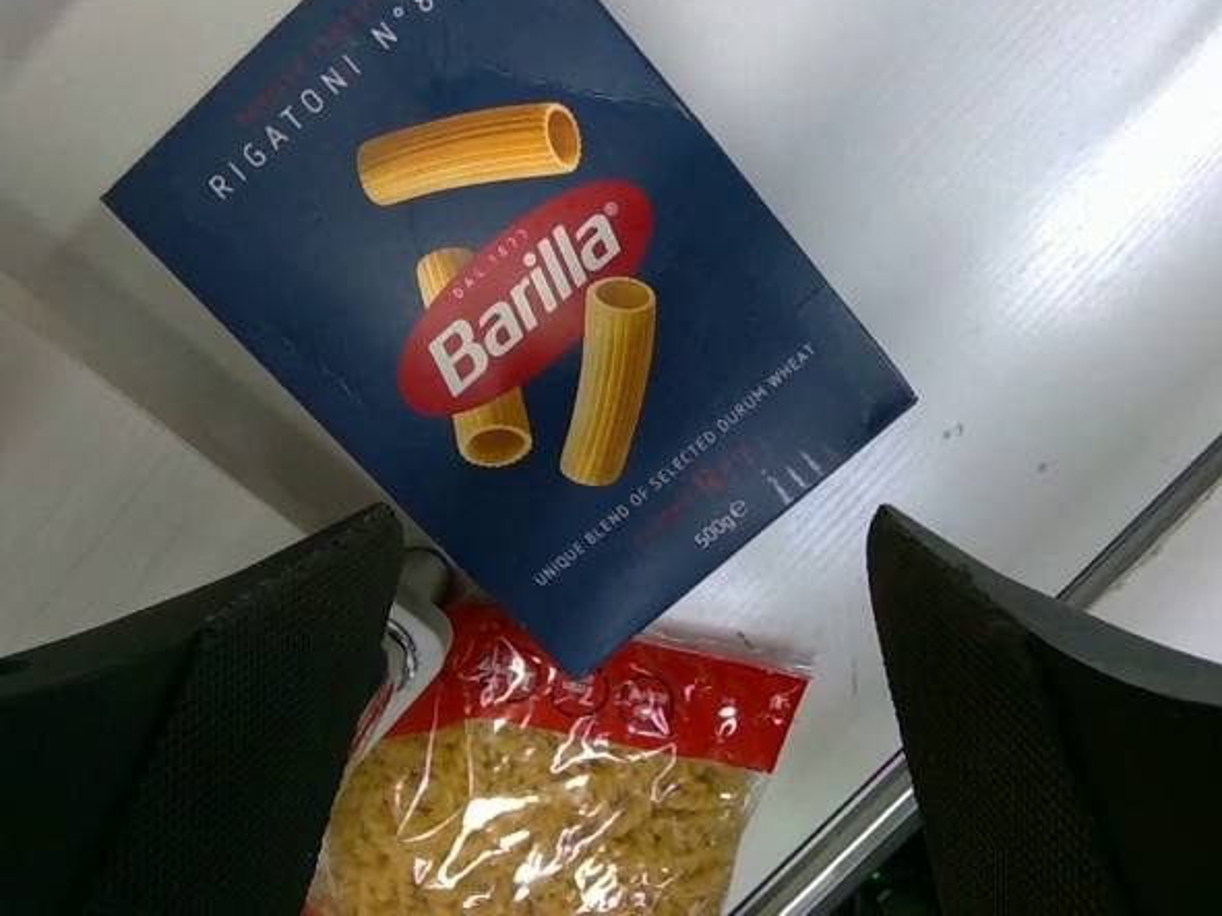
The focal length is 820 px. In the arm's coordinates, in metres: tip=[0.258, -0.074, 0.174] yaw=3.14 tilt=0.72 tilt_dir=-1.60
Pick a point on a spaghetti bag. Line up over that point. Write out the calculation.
Spaghetti bag: pixel (530, 790)
Going straight down, the gripper lands at: (634, 438)
Error right in the image ≈ -0.040 m
Error up in the image ≈ -0.143 m
Image right, in the arm's axes = (cos(yaw), sin(yaw)) = (cos(3.14), sin(3.14)) = (-1.000, 0.002)
Image up, in the arm's axes = (-sin(yaw), cos(yaw)) = (-0.002, -1.000)
Move = error right × image right + error up × image up = -0.040 × (-1.000, 0.002) + (-0.143) × (-0.002, -1.000) = (0.040, 0.143) m
Target = tip + move = (0.258, -0.074) + (0.040, 0.143) = (0.298, 0.069) m
Distance to move = √(0.040² + 0.143²) = 0.148 m
Lined up before moving (within 0.02 m)? 0.148 ≥ 0.02, so no
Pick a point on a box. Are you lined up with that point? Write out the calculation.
Box: pixel (447, 203)
Going straight down, the gripper lands at: (634, 438)
Error right in the image ≈ -0.051 m
Error up in the image ≈ 0.066 m
Image right, in the arm's axes = (cos(yaw), sin(yaw)) = (cos(3.14), sin(3.14)) = (-1.000, 0.002)
Image up, in the arm's axes = (-sin(yaw), cos(yaw)) = (-0.002, -1.000)
Move = error right × image right + error up × image up = -0.051 × (-1.000, 0.002) + 0.066 × (-0.002, -1.000) = (0.051, -0.066) m
Target = tip + move = (0.258, -0.074) + (0.051, -0.066) = (0.309, -0.140) m
Distance to move = √(0.051² + (-0.066)²) = 0.083 m
Lined up (within 0.02 m)? 0.083 ≥ 0.02, so no
